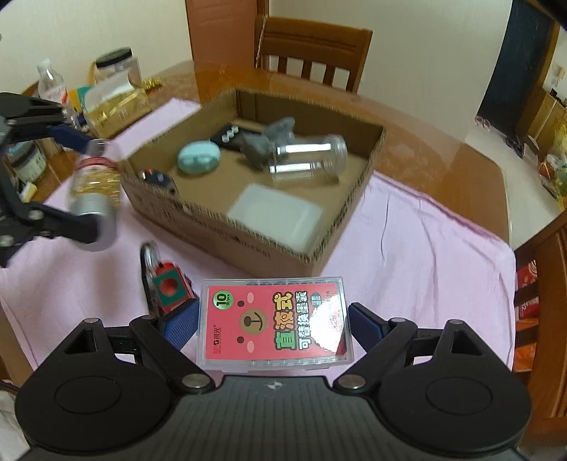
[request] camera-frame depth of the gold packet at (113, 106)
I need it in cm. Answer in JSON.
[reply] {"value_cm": 40.8}
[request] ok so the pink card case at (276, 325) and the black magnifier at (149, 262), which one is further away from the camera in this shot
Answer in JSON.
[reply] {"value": "black magnifier"}
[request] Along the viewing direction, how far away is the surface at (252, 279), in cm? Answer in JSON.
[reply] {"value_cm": 14.3}
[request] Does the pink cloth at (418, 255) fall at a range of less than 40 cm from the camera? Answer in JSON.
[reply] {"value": true}
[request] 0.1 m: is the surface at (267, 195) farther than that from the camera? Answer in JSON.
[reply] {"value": true}
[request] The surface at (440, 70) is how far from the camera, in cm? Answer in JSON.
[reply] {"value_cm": 127.7}
